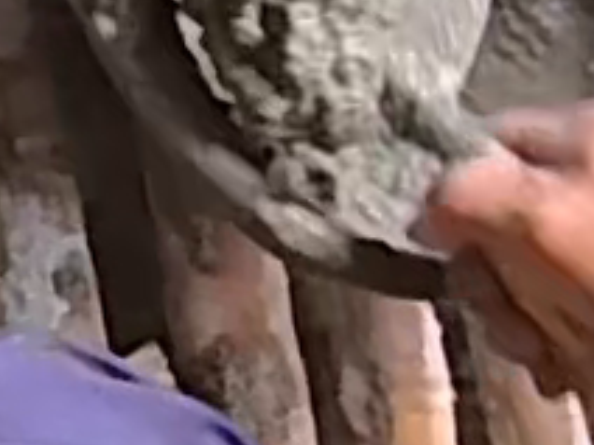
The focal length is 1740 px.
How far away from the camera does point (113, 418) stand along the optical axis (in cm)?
51.2

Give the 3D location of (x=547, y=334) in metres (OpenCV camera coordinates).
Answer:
(0.075, 0.033, 0.521)

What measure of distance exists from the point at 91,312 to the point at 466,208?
0.302 metres

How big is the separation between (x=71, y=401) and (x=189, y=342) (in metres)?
0.246

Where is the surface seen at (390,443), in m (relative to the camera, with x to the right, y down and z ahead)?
(0.041, 0.096, 0.760)

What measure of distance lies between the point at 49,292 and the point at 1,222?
1.44 inches

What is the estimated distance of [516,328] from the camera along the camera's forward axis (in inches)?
21.08

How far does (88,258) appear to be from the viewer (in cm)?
77.1

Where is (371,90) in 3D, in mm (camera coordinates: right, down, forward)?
(24, -42, 555)

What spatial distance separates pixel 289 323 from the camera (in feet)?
2.511

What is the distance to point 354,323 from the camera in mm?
764

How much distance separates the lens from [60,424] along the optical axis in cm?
50.2

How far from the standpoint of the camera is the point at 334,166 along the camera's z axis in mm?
636

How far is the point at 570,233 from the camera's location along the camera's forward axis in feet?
1.607

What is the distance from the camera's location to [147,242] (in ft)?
2.495
